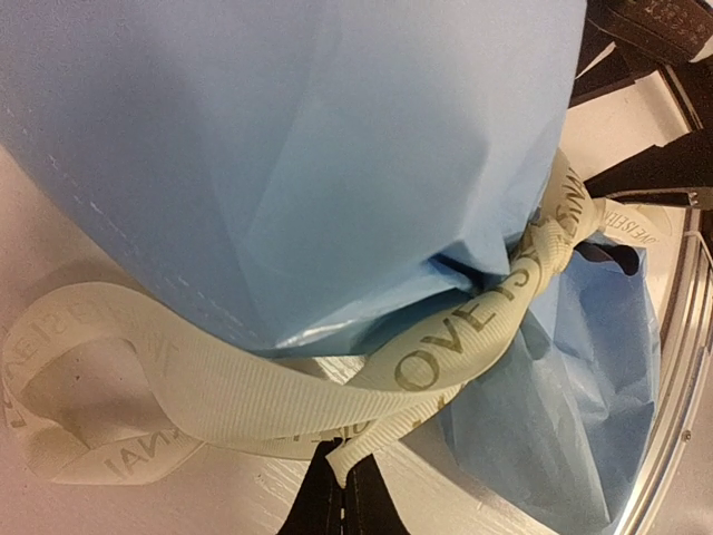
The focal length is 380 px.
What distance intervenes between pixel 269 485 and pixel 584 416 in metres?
0.12

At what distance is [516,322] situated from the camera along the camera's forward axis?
0.09 meters

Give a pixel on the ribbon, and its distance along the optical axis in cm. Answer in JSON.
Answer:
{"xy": [446, 347], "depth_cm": 7.6}

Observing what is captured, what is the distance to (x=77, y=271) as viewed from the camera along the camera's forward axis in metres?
0.11

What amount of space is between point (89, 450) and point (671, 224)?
41.9 centimetres

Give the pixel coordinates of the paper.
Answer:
(277, 145)

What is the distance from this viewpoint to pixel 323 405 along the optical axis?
7.3 centimetres

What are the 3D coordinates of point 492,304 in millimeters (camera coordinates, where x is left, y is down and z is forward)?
(-33, 10, 82)

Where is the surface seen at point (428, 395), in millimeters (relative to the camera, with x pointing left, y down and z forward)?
(-17, 27, 73)

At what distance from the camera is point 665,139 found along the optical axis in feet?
0.91

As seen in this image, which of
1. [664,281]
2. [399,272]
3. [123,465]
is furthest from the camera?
[664,281]

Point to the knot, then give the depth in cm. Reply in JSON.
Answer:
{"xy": [548, 240], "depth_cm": 9.0}

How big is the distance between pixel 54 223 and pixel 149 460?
0.09 metres

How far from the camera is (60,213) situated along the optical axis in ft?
0.36

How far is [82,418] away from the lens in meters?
0.10

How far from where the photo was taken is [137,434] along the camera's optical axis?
0.355ft

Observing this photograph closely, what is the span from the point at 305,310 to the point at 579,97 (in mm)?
187

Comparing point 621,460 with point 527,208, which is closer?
point 527,208

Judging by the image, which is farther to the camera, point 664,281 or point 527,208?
point 664,281

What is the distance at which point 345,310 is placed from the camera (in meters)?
0.07
